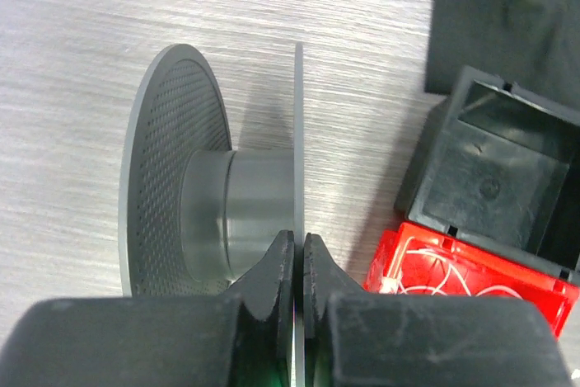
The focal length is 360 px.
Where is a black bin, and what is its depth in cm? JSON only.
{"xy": [517, 168], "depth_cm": 33.3}
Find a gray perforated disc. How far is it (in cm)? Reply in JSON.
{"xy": [178, 123], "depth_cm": 17.5}
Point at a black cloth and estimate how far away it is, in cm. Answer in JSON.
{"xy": [563, 47], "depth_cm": 31.2}
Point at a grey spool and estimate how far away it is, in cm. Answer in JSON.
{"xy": [207, 194], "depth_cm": 18.5}
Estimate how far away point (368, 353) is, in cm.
3.0
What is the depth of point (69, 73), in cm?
32.1
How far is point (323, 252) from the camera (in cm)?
11.9
